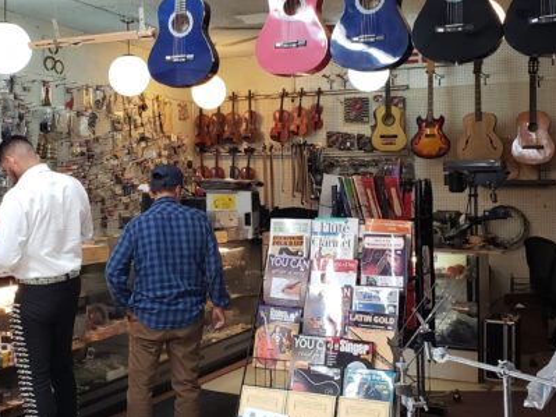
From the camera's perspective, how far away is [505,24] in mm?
3022

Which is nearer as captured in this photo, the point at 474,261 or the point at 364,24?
the point at 364,24

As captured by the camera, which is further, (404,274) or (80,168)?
(80,168)

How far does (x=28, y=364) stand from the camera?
11.8ft

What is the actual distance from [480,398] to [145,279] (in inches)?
121

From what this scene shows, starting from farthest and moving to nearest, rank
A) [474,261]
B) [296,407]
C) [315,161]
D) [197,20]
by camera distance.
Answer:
1. [315,161]
2. [474,261]
3. [197,20]
4. [296,407]

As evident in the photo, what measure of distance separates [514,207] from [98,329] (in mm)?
4673

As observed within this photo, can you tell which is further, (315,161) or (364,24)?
(315,161)

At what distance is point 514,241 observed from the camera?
7.45 m

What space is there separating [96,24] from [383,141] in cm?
321

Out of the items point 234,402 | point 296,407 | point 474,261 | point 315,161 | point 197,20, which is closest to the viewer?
point 296,407

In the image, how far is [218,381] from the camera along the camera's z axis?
18.4ft

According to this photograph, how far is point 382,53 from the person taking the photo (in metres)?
3.14

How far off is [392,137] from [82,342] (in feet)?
14.1

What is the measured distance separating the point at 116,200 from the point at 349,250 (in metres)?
4.42

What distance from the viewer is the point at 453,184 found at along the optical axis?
6.58 metres

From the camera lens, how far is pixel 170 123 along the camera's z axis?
27.6ft

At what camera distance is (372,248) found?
327 centimetres

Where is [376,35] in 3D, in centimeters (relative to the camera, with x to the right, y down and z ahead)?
(43, -76, 316)

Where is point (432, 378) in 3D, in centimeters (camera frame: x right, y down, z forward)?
(128, 141, 610)

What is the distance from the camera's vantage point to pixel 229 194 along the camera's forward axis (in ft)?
19.2

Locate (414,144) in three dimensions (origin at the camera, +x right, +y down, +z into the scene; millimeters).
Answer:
(1406, -668, 7520)

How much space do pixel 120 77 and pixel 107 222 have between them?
7.52 ft
